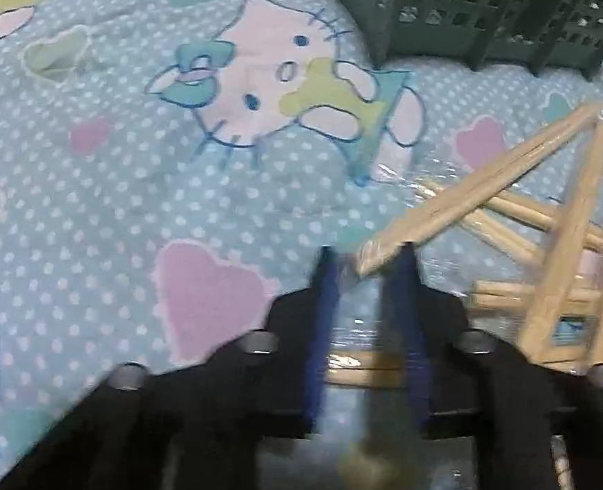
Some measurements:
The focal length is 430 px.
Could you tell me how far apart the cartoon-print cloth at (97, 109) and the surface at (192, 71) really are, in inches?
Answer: ~1.6 in
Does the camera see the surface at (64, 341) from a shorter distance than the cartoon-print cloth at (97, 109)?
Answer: Yes
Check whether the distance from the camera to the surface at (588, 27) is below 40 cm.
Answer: Yes
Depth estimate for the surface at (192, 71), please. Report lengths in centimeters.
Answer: 15.2 cm.
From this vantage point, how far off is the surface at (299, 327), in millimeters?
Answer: About 90 mm from the camera.
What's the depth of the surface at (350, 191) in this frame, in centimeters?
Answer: The depth is 14.0 cm.
